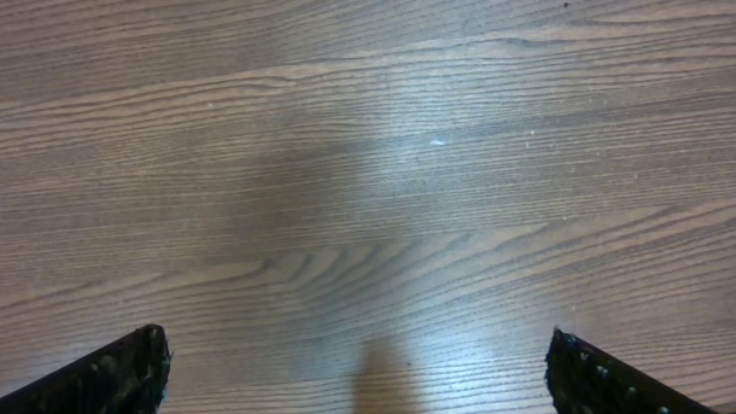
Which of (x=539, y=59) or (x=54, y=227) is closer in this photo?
(x=539, y=59)

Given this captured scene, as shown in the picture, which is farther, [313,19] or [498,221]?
[498,221]

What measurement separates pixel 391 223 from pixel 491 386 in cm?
18.2

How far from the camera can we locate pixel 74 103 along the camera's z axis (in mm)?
331

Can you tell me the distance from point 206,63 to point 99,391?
12.27 inches

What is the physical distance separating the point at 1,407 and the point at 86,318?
0.38 metres

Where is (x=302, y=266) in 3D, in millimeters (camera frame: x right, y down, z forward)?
(-59, 53, 350)

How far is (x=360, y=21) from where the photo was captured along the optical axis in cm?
32.2

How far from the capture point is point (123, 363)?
76mm

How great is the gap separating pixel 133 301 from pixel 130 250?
4.8cm

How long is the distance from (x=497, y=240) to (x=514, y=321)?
0.08 m

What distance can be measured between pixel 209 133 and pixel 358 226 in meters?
0.15

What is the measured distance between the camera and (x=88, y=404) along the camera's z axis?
6.7cm

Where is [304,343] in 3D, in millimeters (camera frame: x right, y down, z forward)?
(-59, 126, 360)

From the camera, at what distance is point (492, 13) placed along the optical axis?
320 mm

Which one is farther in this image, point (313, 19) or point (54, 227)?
point (54, 227)

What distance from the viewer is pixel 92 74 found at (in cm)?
32.8

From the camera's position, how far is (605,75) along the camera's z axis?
0.33 metres

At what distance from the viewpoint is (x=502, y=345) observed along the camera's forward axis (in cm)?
36.0

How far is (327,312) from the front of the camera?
1.169ft

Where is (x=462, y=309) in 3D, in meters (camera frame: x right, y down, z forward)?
(0.086, 0.093, 0.355)
